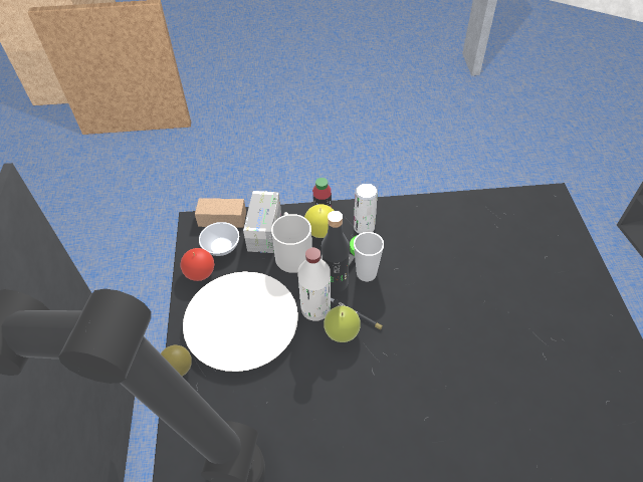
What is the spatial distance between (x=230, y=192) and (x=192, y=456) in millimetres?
1762

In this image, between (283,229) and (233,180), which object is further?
(233,180)

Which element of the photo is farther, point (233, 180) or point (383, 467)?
point (233, 180)

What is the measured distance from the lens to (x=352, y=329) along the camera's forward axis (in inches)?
45.73

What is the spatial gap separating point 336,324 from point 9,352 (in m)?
0.62

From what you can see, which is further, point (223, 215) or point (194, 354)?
point (223, 215)

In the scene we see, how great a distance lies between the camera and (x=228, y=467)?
0.92 m

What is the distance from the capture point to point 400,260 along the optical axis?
1.34m

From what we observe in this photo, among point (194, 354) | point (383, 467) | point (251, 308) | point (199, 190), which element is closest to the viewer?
point (383, 467)

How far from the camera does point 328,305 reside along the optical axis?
4.003ft

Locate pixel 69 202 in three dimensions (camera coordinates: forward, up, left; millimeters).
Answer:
(2671, 184, 1197)

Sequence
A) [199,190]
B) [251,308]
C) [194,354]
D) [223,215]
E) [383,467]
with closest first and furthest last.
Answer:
[383,467] < [194,354] < [251,308] < [223,215] < [199,190]

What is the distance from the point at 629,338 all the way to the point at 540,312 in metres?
0.19

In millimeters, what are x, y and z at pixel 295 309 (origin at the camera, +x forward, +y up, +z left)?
(1236, -152, 56)

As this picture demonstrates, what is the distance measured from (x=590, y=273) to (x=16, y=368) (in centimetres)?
117.7

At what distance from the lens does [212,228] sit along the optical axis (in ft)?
4.53

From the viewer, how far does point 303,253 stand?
1282mm

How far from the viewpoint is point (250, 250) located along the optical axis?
136.2 centimetres

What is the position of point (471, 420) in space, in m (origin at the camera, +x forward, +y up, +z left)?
(1.094, -0.350, -0.293)

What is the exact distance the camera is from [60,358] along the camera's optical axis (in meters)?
0.65

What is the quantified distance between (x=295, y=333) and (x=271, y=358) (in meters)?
0.09

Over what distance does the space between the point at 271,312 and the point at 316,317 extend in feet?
0.34

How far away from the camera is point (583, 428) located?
1.08m
